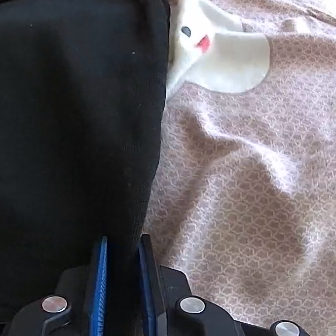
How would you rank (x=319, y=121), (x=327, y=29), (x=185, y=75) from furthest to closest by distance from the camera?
(x=327, y=29), (x=185, y=75), (x=319, y=121)

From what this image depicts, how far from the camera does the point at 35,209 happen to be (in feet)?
0.430

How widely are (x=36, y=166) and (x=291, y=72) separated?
0.476 ft

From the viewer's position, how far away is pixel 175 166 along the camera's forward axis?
138 millimetres

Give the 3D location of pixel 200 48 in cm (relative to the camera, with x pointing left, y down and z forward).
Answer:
(-1.9, -6.4, 16.1)

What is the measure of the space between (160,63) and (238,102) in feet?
0.145

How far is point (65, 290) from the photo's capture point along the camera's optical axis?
0.284ft

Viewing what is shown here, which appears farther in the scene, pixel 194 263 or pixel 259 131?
pixel 259 131

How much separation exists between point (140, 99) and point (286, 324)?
0.114 meters

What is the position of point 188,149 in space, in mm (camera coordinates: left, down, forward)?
(-10, -8, 142)

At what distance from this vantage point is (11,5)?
22.3 cm

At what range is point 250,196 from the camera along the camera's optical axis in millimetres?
122

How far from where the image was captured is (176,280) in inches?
3.70

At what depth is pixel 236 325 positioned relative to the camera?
7.5cm

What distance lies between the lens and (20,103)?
0.159 m

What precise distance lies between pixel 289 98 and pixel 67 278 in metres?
0.132

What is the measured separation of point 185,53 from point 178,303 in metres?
0.124

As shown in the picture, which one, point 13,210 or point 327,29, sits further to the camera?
point 327,29

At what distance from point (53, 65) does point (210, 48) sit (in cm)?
9.0

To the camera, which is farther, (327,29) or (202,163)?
(327,29)

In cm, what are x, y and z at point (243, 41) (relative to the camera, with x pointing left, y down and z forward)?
(-4.5, -7.2, 16.7)

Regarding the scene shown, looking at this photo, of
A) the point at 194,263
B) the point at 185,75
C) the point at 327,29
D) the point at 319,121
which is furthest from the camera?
the point at 327,29

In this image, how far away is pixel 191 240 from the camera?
0.119 metres
